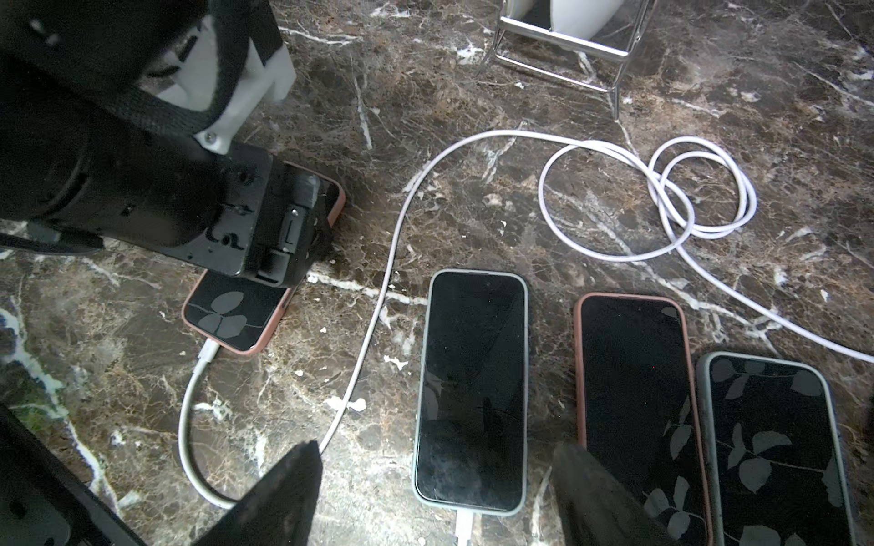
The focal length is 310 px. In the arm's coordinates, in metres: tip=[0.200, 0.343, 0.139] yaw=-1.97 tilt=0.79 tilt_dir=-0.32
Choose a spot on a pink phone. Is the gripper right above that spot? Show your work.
Pink phone: pixel (232, 308)
Spot straight below the gripper: (448, 420)
Offset right in the picture ~ -0.164 m
Offset up in the picture ~ 0.072 m
Picture right, in the arm's axes = (cos(yaw), sin(yaw)) = (cos(-1.97), sin(-1.97)) = (-0.389, -0.921)
Picture up, in the arm's axes = (-sin(yaw), cos(yaw)) = (0.921, -0.389)
Move = offset right * picture right + offset up * picture up = -0.164 * (-0.389, -0.921) + 0.072 * (0.921, -0.389) = (0.130, 0.123) m
New position = tip + move = (0.200, 0.343) + (0.130, 0.123) = (0.330, 0.466) m
Distance to move = sqrt(0.130**2 + 0.123**2) = 0.179 m
Lined up (within 0.02 m)? 0.179 >= 0.02, so no
